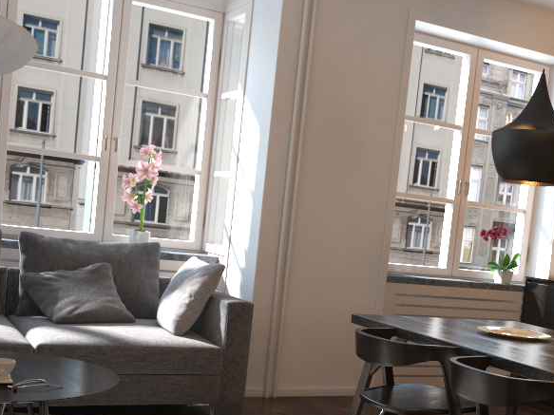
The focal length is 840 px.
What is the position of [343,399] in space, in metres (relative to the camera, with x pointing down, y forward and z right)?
(1.23, 5.31, 0.42)

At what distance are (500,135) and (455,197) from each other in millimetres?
2187

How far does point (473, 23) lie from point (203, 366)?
9.90 feet

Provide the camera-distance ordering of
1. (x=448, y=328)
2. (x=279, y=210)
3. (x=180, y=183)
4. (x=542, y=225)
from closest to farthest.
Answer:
(x=448, y=328), (x=279, y=210), (x=542, y=225), (x=180, y=183)

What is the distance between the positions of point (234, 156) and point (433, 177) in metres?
48.8

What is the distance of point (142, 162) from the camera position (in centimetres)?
552

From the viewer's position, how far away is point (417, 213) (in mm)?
52973

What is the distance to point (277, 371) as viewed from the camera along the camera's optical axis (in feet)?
17.0

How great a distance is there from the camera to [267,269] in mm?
5170

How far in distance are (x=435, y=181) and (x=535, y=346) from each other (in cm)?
5050

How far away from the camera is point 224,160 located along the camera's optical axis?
98.9 feet

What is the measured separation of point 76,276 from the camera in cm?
482

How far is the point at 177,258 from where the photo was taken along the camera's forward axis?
5589mm

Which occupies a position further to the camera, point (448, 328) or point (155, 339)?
point (155, 339)

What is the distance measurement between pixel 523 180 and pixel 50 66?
3.10m

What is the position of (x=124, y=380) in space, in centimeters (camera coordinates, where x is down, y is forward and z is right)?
(87, 422, -76)

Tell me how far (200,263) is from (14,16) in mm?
1975

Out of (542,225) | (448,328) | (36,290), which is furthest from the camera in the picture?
(542,225)

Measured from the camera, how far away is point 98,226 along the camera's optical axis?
18.7 feet

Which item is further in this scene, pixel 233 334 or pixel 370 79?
pixel 370 79

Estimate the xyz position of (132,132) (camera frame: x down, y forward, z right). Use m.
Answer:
(-4.70, 55.31, -9.12)

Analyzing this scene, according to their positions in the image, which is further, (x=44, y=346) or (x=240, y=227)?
(x=240, y=227)

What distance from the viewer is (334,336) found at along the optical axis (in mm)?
5384
